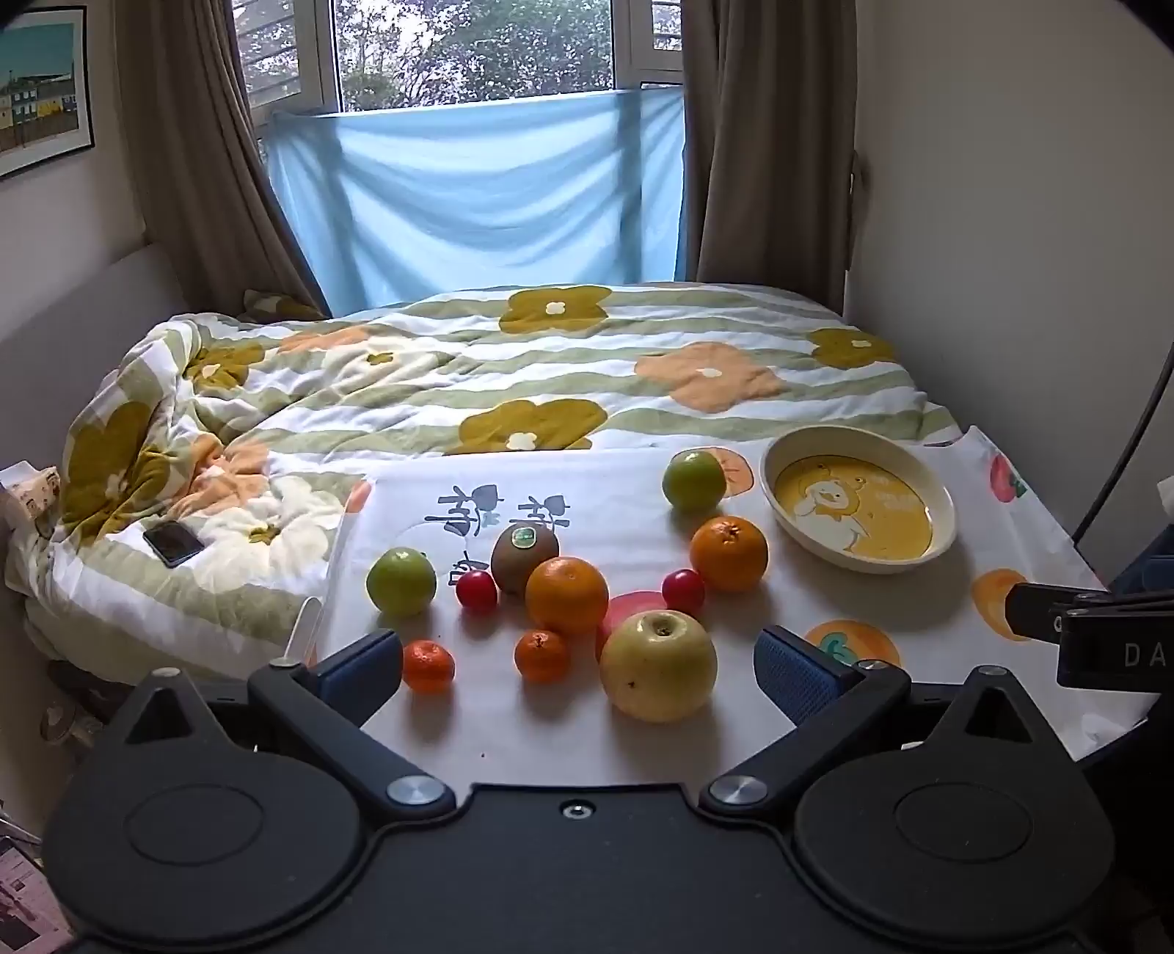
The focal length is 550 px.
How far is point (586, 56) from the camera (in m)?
1.235
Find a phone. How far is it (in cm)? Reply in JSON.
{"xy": [173, 542], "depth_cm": 74.4}
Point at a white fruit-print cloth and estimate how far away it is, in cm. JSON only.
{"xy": [918, 610], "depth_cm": 38.4}
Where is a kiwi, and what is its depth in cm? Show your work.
Position in the image: (523, 555)
Edge pixels: (496, 584), (546, 524)
Size in the image = sqrt((546 - 496)**2 + (584 - 524)**2) = 78 px
Physical size ~ 6.1 cm
Depth = focal length * physical size / size in the image = 550 * 6.1 / 78 = 43.0 cm
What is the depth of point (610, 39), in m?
1.196
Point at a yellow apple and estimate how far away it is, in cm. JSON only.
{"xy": [659, 667], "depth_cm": 30.7}
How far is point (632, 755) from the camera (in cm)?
31.8
